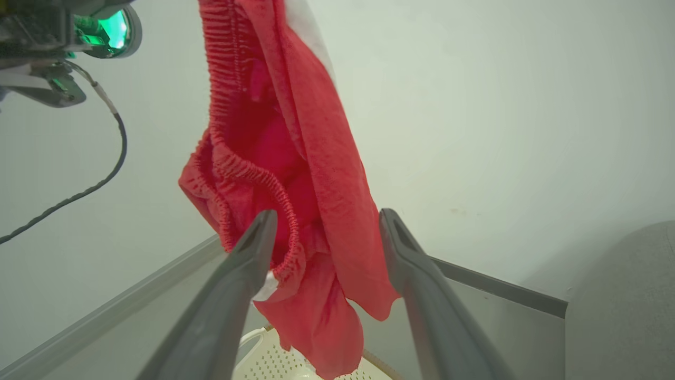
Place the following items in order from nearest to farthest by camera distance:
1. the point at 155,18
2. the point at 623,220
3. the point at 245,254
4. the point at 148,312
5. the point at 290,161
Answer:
the point at 245,254 < the point at 290,161 < the point at 623,220 < the point at 155,18 < the point at 148,312

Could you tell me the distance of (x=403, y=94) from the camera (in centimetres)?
51.4

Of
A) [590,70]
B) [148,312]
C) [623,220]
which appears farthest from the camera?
[148,312]

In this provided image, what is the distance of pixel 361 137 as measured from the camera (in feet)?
2.039

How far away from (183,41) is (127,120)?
9.07 inches

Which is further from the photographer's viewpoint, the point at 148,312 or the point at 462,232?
the point at 148,312

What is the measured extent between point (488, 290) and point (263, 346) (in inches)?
20.38

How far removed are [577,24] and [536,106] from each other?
4.42 inches

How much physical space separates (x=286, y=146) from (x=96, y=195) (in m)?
0.653

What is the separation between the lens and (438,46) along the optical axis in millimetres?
440

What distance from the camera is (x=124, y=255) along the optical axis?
2.039ft

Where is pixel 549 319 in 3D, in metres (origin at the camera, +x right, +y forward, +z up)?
(0.462, 0.549, -0.239)

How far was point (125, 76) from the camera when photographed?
541 millimetres

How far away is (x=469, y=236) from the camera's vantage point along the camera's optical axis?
580 millimetres

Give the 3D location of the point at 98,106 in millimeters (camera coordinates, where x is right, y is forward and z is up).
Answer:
(-501, 515, 215)

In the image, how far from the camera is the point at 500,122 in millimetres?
438

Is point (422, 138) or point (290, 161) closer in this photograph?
point (290, 161)

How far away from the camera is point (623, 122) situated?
1.125 feet

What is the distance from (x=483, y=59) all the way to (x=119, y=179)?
0.777 metres

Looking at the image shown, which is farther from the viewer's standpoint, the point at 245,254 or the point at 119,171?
the point at 119,171

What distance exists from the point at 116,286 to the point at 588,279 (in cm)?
103.6

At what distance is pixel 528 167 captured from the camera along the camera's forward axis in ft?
1.459

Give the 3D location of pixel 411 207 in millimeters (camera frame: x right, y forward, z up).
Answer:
(177, 634, 7)
